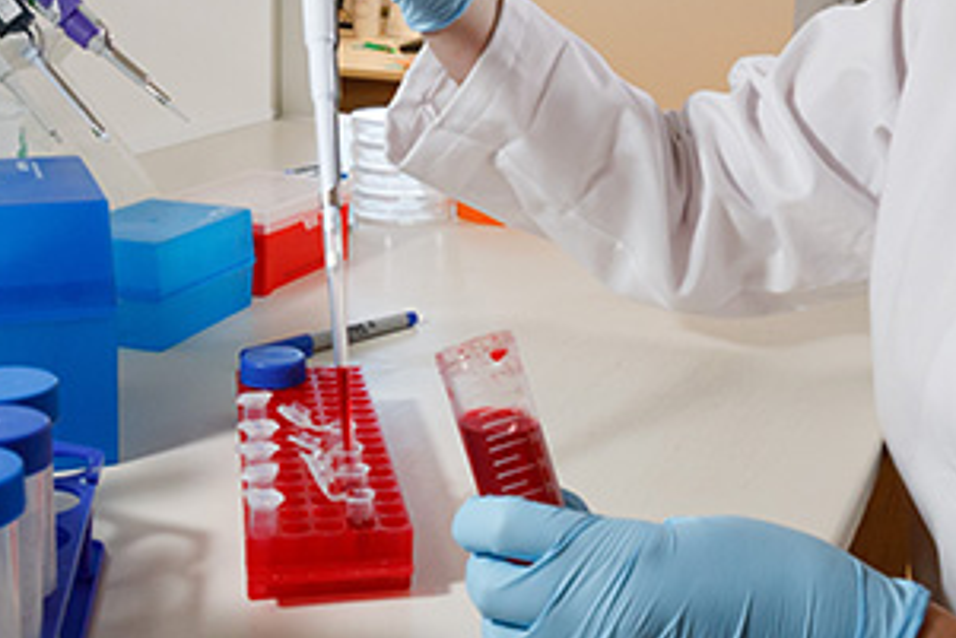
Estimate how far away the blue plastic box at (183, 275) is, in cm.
99.1
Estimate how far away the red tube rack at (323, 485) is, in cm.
77.2
